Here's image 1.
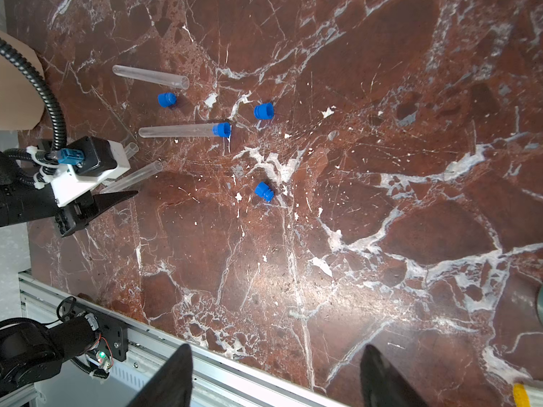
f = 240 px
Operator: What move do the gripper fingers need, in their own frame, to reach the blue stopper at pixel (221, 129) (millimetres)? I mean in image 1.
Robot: 68 to the left; 43 up; 250 forward
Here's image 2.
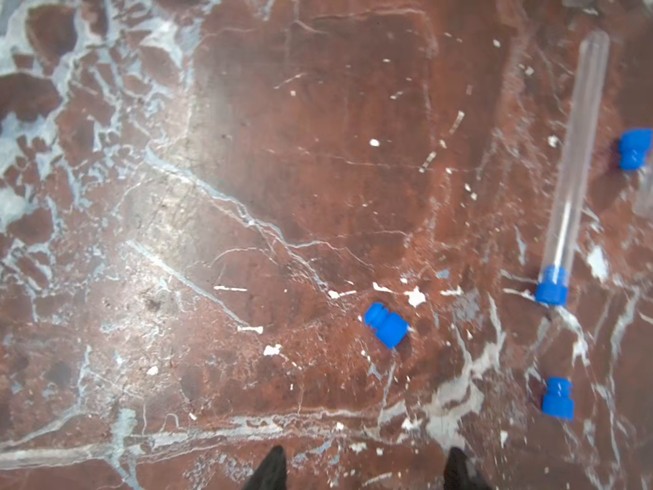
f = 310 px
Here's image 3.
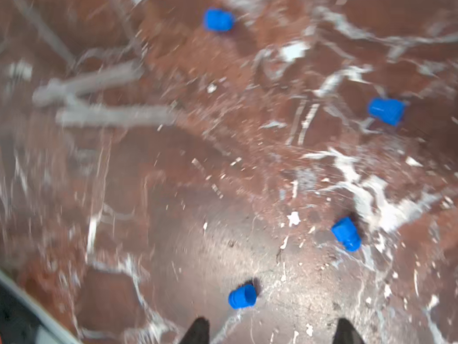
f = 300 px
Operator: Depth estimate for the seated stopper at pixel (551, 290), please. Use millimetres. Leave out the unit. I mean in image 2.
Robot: 179
